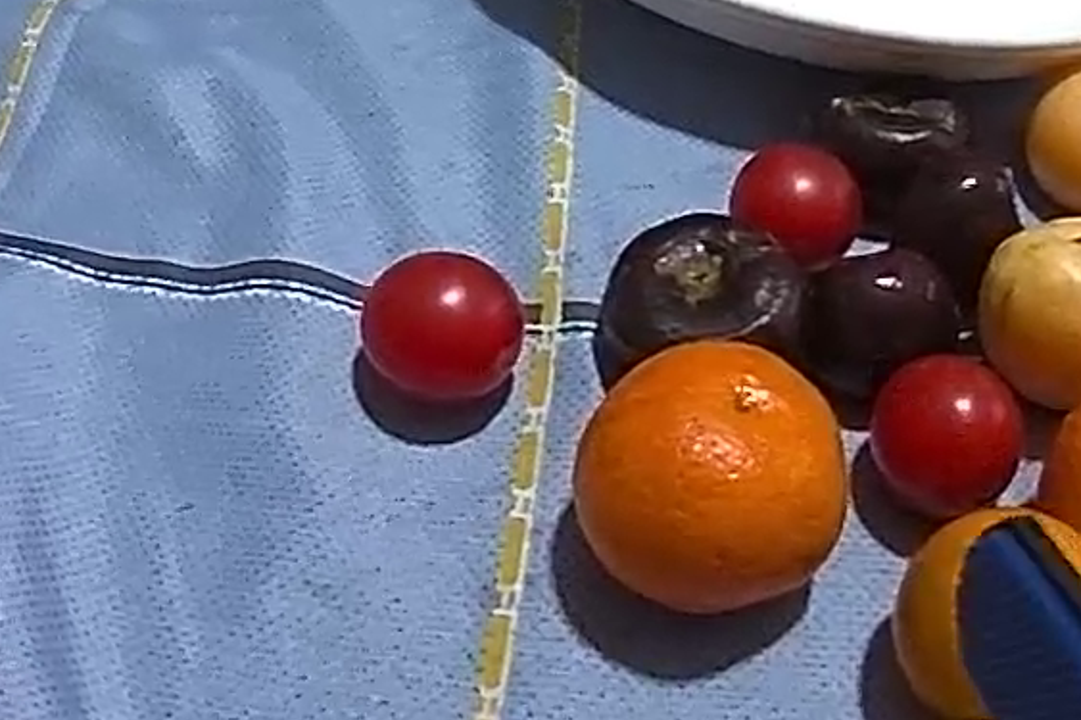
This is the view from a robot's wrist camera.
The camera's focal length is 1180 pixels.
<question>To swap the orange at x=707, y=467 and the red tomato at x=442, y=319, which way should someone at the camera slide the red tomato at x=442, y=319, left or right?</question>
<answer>right</answer>
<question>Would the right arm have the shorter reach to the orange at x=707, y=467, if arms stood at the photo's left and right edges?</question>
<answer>yes</answer>
